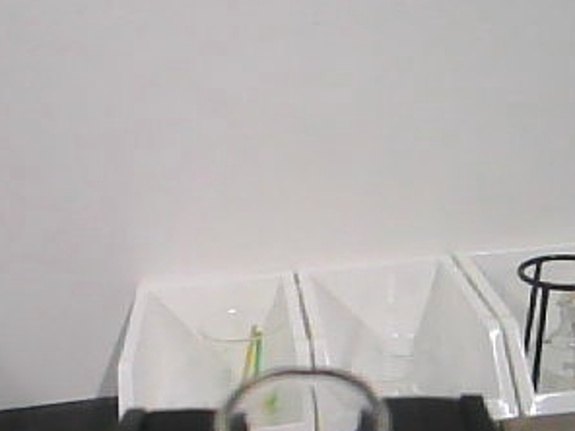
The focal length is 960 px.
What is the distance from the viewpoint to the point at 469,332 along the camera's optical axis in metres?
0.827

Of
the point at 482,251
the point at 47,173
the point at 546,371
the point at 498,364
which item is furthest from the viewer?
the point at 482,251

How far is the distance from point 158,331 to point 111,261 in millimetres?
86

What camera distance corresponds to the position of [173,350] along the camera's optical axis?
914mm

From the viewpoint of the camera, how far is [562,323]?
848 millimetres

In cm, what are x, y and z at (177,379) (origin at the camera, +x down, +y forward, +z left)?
(15.4, 89.5, 10.3)

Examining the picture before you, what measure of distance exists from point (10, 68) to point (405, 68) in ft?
1.179

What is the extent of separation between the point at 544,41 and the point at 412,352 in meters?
0.326

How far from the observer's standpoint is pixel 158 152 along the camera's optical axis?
90.1cm

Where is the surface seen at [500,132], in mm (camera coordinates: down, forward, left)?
(-79, 924, -205)

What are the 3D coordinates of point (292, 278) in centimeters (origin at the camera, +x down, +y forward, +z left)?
(6.1, 92.5, -0.4)

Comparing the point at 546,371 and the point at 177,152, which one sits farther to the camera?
the point at 177,152

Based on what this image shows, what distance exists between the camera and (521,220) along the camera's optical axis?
951 millimetres

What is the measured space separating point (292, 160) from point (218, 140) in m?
0.072

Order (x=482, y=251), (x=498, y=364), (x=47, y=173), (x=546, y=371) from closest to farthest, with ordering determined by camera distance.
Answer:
(x=498, y=364), (x=546, y=371), (x=47, y=173), (x=482, y=251)

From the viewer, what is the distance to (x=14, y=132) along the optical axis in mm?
885

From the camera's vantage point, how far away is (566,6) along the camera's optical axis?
895mm

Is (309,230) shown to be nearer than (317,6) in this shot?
No

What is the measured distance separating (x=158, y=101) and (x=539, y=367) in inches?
16.34

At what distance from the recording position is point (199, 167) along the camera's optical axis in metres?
0.909

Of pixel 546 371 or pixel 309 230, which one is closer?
pixel 546 371

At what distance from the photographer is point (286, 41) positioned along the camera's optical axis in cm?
88.3

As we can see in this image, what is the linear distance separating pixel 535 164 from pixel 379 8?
0.711 ft
